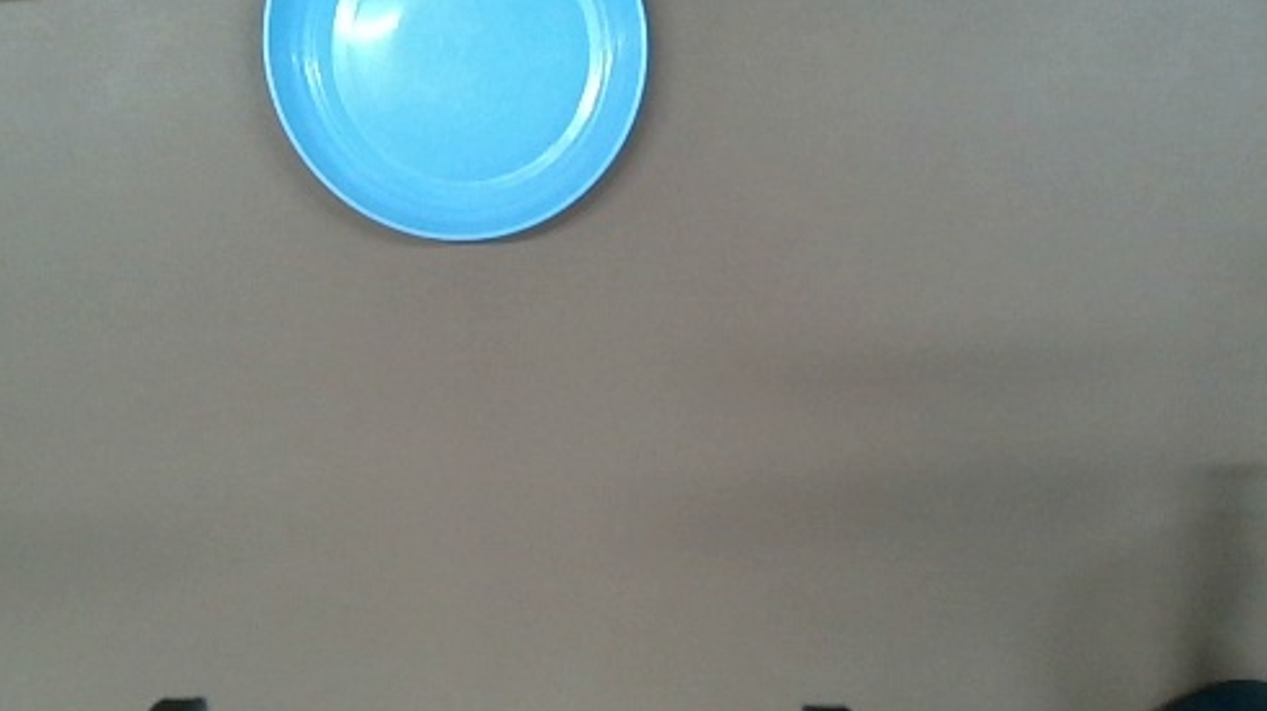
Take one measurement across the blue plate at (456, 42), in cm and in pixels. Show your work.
True span ≈ 20.2 cm
Opposite edges: (262, 42), (647, 42)
Apparent span = 647 - 262 = 385 px
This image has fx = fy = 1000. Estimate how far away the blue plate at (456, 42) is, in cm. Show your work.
Depth = focal length · true span / apparent span = 1000 · 20.2 / 385 = 52.5 cm
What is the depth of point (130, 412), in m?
0.577
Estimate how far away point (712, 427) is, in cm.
58.9
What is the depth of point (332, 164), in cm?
53.6
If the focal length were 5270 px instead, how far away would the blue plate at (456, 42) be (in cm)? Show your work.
Depth = focal length · true span / apparent span = 5270 · 20.2 / 385 = 276.5 cm
